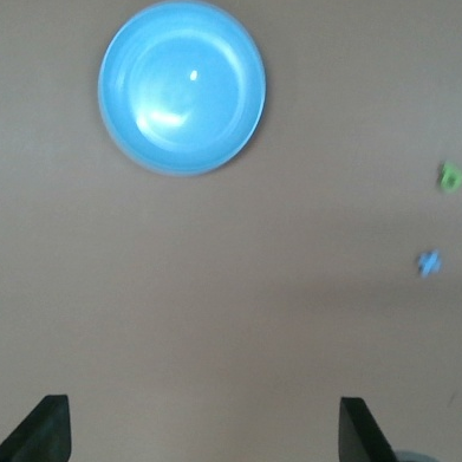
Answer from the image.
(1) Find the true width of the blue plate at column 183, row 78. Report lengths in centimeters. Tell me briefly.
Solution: About 20.0 centimeters.
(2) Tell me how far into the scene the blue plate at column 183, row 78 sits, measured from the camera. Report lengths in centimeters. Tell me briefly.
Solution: Around 56.4 centimeters.
